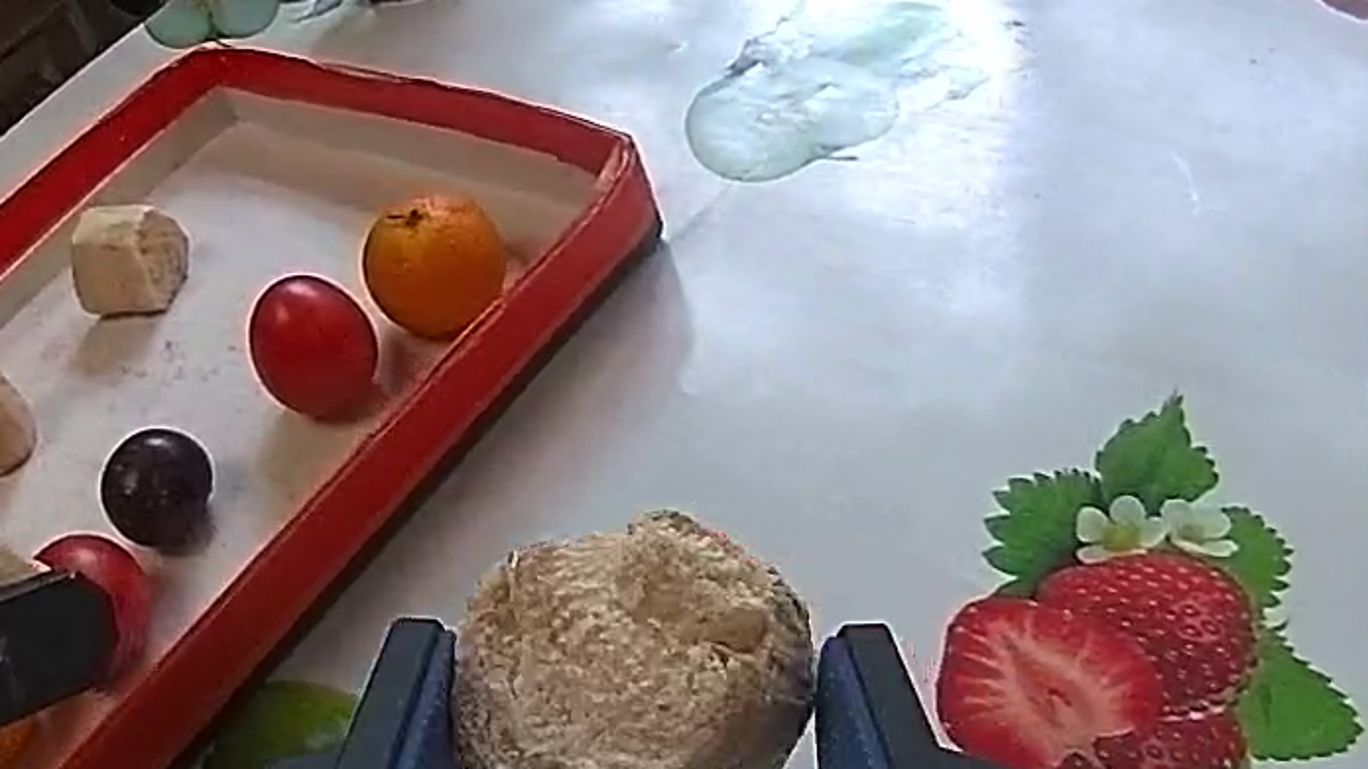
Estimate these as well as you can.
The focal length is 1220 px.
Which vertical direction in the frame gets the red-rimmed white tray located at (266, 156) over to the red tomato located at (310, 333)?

down

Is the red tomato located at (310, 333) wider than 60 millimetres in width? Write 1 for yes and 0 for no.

0

